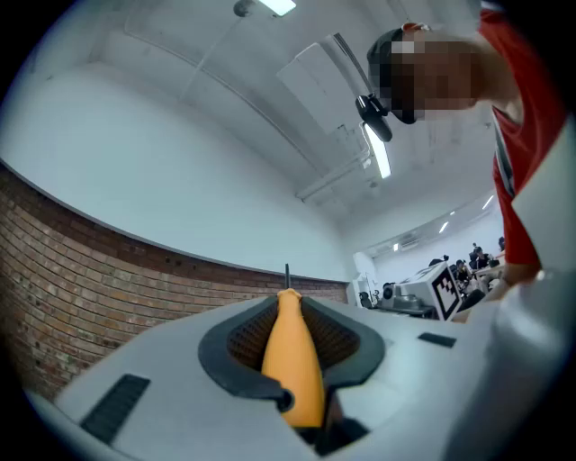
Could you work out the distance between pixel (x=325, y=245) and pixel (x=224, y=182)? Report lengths in m. A rough figure will do. 2.0
Could you work out the distance between pixel (x=297, y=256) and pixel (x=175, y=165)? Report lengths in m. A rough figure will do. 1.6
Could you work out the distance between pixel (x=381, y=142) and pixel (x=199, y=217)? Report lengths in m. A rough figure will do. 2.4
From where this photo was taken, how far away is pixel (x=175, y=165)? Report lengths in m. A rough figure will do. 0.9
How far does the camera sit from pixel (x=325, y=245)? Report lengths in m. A rough figure will do. 2.5
the depth at pixel (x=224, y=182)? Report lengths in m. A rough figure will do. 1.2
Which of pixel (x=297, y=256) or pixel (x=199, y=217) is the shorter distance from the camera? pixel (x=199, y=217)
